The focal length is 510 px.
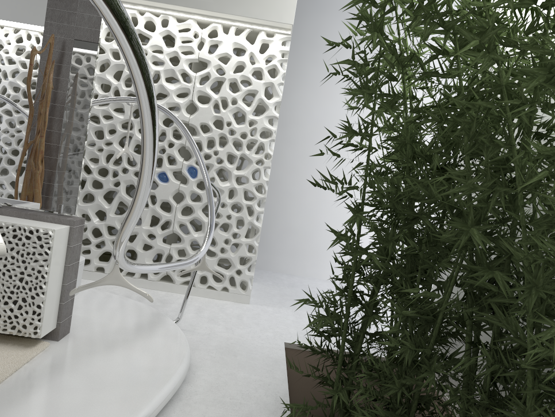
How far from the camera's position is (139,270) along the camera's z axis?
3112mm

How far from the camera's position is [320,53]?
799cm

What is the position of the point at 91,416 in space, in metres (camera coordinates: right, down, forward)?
(-0.95, 1.06, 2.61)

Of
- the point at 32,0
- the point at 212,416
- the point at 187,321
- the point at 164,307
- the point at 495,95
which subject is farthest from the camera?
the point at 164,307

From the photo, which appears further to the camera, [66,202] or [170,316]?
[170,316]

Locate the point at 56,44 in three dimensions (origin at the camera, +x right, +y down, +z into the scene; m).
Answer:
(-1.53, -1.13, 3.51)

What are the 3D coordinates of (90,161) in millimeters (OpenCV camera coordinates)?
(-2140, -533, 5827)

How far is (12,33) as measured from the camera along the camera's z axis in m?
3.51

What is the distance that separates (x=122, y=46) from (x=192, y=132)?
213 inches

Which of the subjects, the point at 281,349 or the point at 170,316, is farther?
the point at 170,316

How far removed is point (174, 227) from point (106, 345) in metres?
2.38

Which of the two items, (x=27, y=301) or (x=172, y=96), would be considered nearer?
(x=27, y=301)

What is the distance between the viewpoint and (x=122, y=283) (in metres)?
2.63

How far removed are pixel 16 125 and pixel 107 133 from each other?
7.51ft

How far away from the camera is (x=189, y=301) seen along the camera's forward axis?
18.5 feet

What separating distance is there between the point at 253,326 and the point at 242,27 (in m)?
3.29

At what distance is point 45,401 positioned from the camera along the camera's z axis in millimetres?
2685

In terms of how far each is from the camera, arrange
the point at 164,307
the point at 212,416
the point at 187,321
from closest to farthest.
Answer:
the point at 212,416 < the point at 187,321 < the point at 164,307

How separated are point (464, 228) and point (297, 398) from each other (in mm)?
2091

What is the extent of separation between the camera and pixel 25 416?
2.52 meters

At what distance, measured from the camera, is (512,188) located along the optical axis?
221 centimetres

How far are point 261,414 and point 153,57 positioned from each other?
4126 millimetres

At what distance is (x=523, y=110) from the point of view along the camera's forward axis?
2.10 m
